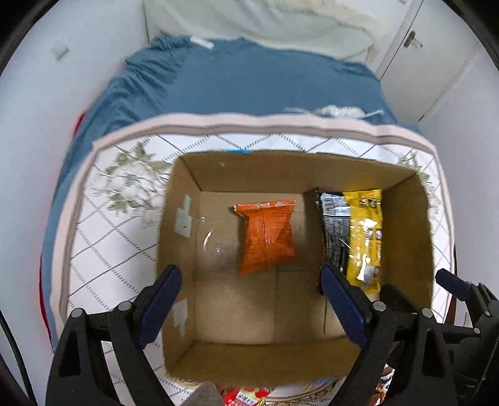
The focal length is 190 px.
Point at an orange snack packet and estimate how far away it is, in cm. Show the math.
Position in the image: (268, 234)
Edge pixels: (263, 203), (270, 268)
Span in pixels = √((270 - 263)² + (268 - 203)²) = 65 px
Real span ≈ 8.8 cm
Distance from the camera = focal length · real span / span in pixels = 190 · 8.8 / 65 = 25.7 cm
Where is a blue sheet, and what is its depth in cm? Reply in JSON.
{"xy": [249, 81], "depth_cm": 67.3}
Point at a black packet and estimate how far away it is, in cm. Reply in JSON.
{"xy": [335, 225], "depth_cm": 24.5}
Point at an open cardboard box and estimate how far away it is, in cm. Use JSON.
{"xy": [408, 225], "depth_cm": 21.5}
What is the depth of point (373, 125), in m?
0.30
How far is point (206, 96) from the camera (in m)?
0.62
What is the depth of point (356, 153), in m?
0.29
